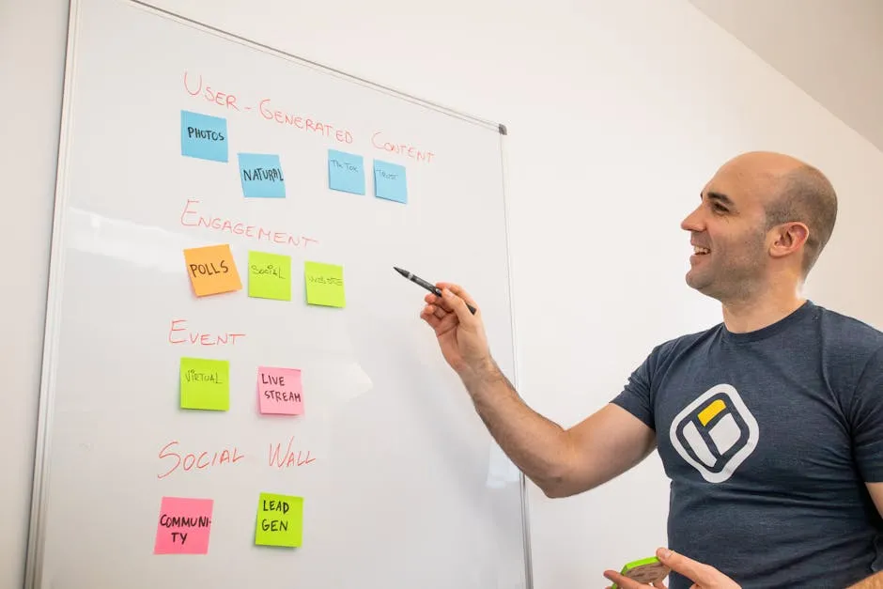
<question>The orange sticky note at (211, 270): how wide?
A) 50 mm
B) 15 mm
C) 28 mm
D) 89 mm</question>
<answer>D)</answer>
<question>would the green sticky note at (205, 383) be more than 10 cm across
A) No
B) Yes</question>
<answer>A)</answer>
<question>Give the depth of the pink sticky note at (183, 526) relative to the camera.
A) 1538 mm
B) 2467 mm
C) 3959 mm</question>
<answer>A)</answer>
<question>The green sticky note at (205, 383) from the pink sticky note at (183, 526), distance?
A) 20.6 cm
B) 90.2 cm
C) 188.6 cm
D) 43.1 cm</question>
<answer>A)</answer>
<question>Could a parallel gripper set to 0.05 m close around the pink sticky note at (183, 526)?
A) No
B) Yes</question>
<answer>A)</answer>
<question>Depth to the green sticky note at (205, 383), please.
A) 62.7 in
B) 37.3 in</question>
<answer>A)</answer>
